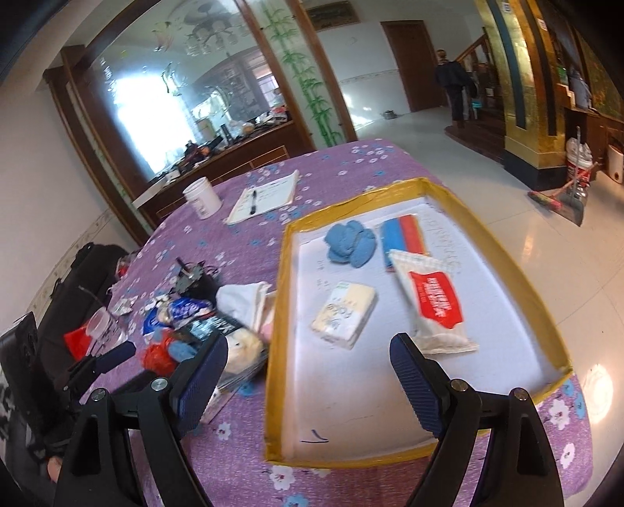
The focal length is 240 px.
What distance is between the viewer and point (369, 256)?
292mm

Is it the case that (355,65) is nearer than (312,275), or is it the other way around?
(312,275)

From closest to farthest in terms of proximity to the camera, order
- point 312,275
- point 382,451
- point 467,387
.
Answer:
point 467,387
point 382,451
point 312,275

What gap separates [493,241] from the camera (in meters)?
0.183

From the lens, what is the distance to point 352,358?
212mm

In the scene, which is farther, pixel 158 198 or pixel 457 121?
pixel 457 121

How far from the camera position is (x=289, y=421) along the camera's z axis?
0.177 metres

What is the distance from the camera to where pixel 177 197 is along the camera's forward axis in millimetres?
1335

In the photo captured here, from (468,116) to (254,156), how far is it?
2.947 m

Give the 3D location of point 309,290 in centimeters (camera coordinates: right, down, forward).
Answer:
(0.2, 2.7, 30.1)

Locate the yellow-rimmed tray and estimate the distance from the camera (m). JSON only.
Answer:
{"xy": [278, 312], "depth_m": 0.242}

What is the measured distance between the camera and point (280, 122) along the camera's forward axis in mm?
1132

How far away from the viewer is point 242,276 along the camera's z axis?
377 millimetres

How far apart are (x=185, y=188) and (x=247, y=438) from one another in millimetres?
1466

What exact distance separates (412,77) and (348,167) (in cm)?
471.0

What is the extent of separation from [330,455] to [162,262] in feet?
2.060

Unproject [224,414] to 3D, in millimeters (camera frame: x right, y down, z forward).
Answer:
(-88, 155, 212)

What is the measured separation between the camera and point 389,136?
9.561ft
